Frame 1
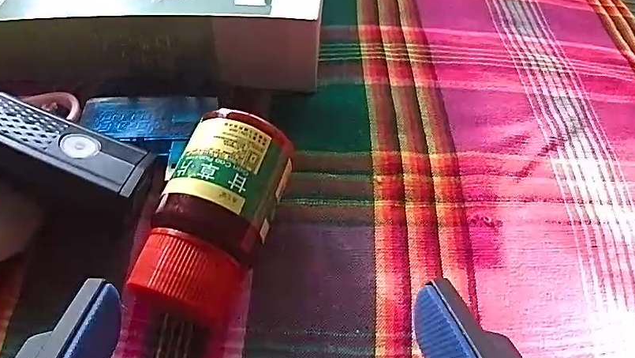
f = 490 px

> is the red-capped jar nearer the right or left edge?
Left
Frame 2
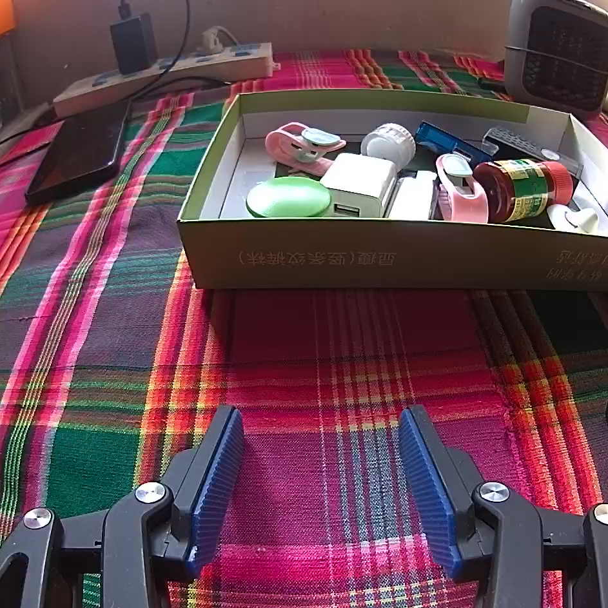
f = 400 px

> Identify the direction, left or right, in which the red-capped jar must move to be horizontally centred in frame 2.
Left
